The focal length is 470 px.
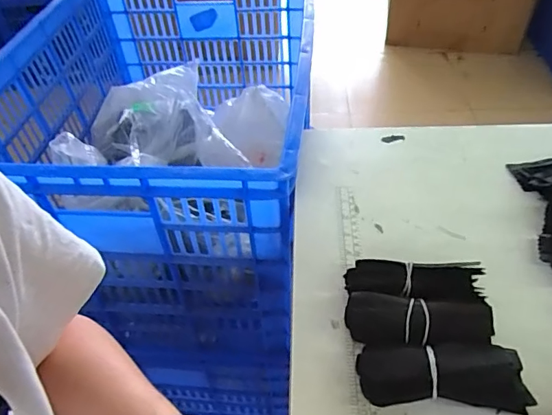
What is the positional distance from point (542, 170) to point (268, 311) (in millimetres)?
421

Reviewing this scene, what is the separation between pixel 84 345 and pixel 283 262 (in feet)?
1.053

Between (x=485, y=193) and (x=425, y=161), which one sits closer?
(x=485, y=193)

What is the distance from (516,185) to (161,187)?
0.410 meters

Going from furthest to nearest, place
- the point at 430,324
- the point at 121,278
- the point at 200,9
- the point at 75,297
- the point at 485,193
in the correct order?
the point at 200,9 > the point at 121,278 > the point at 485,193 > the point at 430,324 > the point at 75,297

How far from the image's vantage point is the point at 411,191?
0.544 meters

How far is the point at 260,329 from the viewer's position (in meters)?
0.779

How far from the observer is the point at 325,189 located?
56.5 cm

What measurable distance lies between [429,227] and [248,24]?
0.784m

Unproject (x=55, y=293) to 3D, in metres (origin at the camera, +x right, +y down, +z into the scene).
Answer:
(-0.146, 0.057, 0.314)

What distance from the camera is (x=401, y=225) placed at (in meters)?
0.508

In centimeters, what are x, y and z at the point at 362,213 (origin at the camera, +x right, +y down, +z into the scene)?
(9.7, 0.7, 52.5)

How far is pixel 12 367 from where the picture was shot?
247 millimetres

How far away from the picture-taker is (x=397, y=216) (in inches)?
20.32

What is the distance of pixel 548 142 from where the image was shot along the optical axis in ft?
1.886

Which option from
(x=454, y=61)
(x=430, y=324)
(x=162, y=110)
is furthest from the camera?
(x=454, y=61)

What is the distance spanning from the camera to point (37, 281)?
29.1cm

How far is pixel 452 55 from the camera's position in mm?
2470

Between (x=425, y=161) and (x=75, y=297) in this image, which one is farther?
(x=425, y=161)

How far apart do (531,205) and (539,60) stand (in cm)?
217.4

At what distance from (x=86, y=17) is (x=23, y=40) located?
0.268m

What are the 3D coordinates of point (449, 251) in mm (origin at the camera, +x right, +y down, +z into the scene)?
(176, 44, 477)

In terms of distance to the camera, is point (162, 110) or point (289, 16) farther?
point (289, 16)
